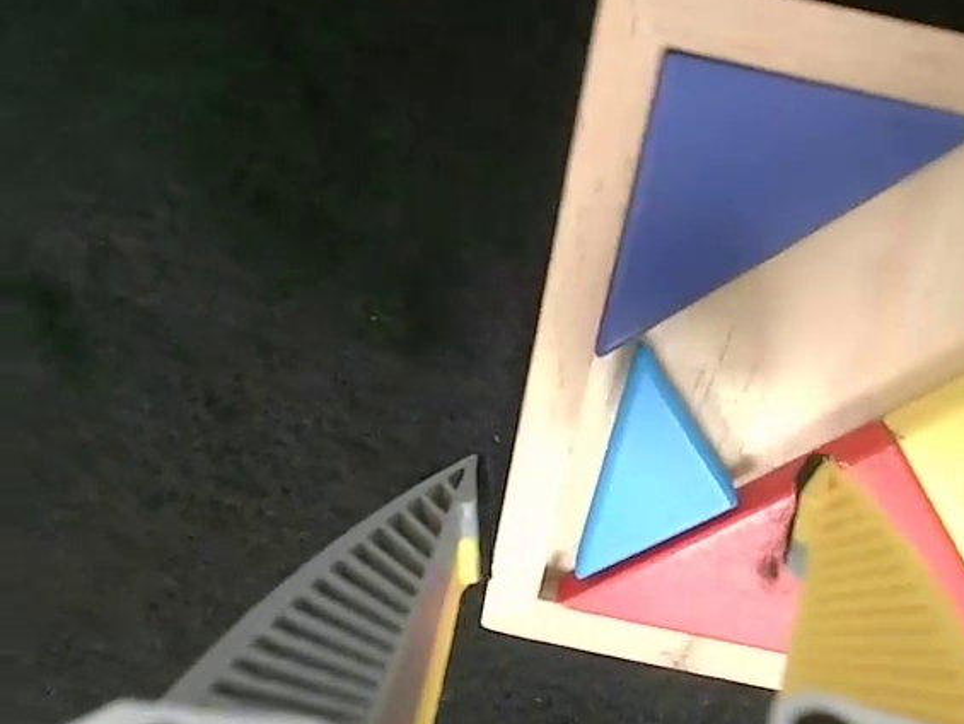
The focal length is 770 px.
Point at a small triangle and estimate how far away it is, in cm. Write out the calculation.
Location: (656, 475)
Opposite edges: (604, 458), (735, 497)
Size in pixels = √((735 − 604)² + (497 − 458)²) = 137 px
True size ≈ 2.4 cm
Depth = focal length × true size ÷ size in pixels = 770 × 2.4 ÷ 137 = 13.5 cm
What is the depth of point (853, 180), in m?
0.116
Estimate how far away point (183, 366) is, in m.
0.144
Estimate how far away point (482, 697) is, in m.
0.168
